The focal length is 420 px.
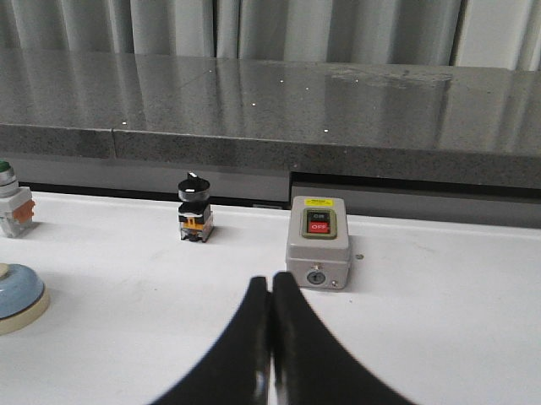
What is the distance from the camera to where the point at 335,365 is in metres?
0.070

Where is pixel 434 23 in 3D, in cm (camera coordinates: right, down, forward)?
(39.7, -40.3, 99.7)

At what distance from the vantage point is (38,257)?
0.439 metres

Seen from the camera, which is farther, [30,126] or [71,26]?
[71,26]

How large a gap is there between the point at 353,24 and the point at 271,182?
0.716 meters

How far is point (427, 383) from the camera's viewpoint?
0.306 m

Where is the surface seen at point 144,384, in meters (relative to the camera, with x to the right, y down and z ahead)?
(-0.089, 0.138, 0.303)

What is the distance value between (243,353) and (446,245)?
446 mm

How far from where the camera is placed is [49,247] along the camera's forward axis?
45.6cm

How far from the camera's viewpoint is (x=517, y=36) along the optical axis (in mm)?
957

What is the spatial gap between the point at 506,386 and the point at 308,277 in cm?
17.1

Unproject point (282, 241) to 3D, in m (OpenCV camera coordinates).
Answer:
(0.017, 0.056, 0.475)

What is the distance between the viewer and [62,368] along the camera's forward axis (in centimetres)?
31.4

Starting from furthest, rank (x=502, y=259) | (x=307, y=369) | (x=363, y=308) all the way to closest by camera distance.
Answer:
(x=502, y=259), (x=363, y=308), (x=307, y=369)

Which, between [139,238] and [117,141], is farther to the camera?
[117,141]

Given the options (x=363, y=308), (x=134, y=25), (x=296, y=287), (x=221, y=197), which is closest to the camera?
(x=296, y=287)

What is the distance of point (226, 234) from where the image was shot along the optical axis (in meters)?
0.485

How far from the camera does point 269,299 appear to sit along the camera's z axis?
96 mm

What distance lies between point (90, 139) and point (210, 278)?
0.249m

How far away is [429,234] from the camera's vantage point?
49.2 cm

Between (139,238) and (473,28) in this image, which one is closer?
(139,238)

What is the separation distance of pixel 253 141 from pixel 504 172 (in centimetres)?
28.4

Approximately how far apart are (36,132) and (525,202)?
60.0 cm
